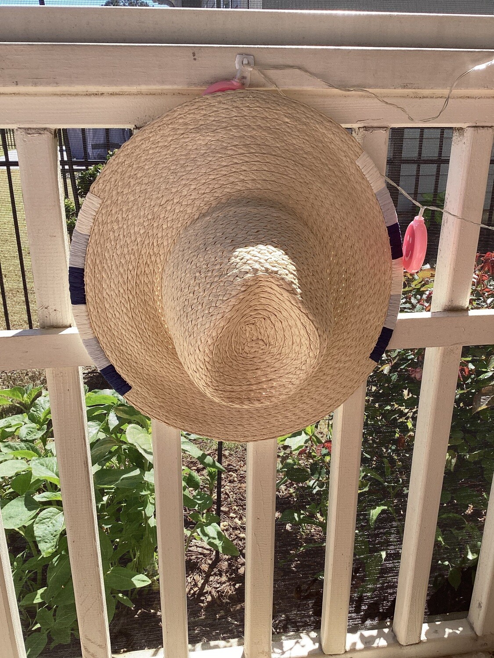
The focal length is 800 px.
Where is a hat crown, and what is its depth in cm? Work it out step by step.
Pixel: (243, 303)
Opposite edges: (234, 201), (251, 406)
Size in pixels = √((251 - 234)² + (406 - 201)²) = 206 px
True size ≈ 22.5 cm
Depth = focal length × true size / size in pixels = 800 × 22.5 / 206 = 87.4 cm
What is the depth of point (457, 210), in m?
1.09
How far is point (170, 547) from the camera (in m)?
1.17
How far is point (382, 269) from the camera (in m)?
1.00
